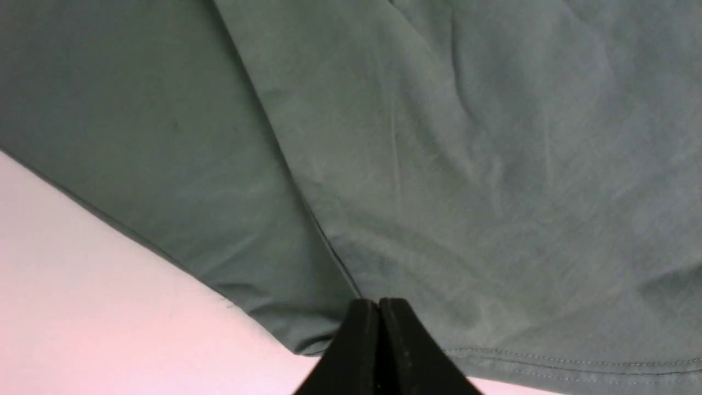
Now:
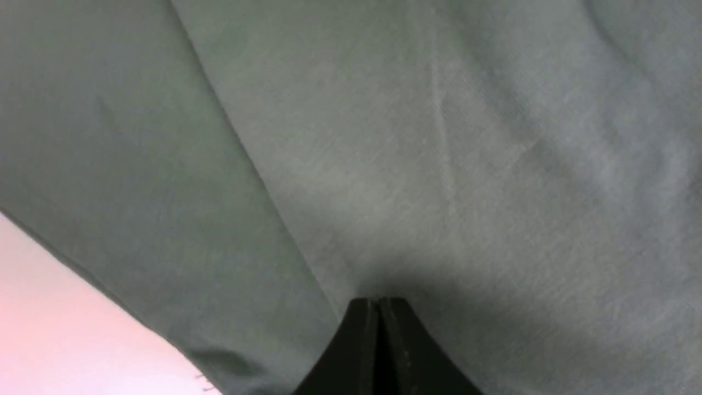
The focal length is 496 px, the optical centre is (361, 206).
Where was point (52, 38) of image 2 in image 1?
[78, 140]
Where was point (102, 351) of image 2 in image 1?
[71, 355]
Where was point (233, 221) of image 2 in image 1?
[195, 255]
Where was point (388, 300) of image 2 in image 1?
on the gripper
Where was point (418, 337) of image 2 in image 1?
on the gripper
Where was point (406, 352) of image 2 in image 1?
on the gripper
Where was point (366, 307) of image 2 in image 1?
on the gripper
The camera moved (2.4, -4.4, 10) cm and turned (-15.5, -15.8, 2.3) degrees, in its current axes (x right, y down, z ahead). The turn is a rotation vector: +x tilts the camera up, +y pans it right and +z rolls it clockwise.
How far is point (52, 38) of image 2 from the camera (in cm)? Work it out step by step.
In image 1: (78, 140)
Lens distortion: small
With the camera's turn undone = (78, 140) rotated by (15.5, 15.8, -2.3) degrees = (221, 19)
Shift in x = 221 − 52 = 169 px
Pixels from centre = 221 − 361 = -140 px
Depth = (focal length × move right − pixels from centre × move ahead) ÷ shift = (496 × 2.4 − (-140) × 10) ÷ 169 = (1190.4 − (-1400)) ÷ 169 = 2590.4 ÷ 169 = 15.3 cm
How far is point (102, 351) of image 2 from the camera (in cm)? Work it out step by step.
In image 1: (71, 355)
Lens distortion: small
With the camera's turn undone = (71, 355) rotated by (15.5, 15.8, -2.3) degrees = (243, 215)
Shift in x = 243 − 102 = 141 px
Pixels from centre = 243 − 361 = -118 px
Depth = (focal length × move right − pixels from centre × move ahead) ÷ shift = (496 × 2.4 − (-118) × 10) ÷ 141 = (1190.4 − (-1180)) ÷ 141 = 2370.4 ÷ 141 = 16.8 cm
